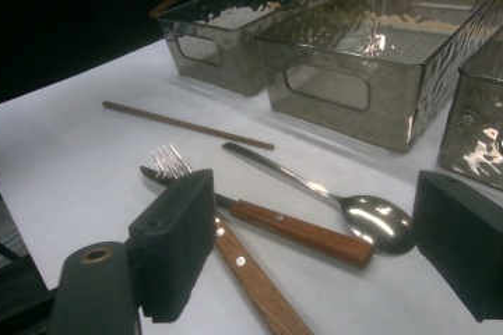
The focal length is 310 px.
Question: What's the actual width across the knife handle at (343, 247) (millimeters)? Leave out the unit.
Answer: 14

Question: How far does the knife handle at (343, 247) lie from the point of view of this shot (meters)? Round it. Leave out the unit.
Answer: 0.18

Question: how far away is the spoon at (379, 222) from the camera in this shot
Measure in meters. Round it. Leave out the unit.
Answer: 0.20

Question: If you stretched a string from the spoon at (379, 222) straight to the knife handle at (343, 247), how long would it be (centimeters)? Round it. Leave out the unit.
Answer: 4

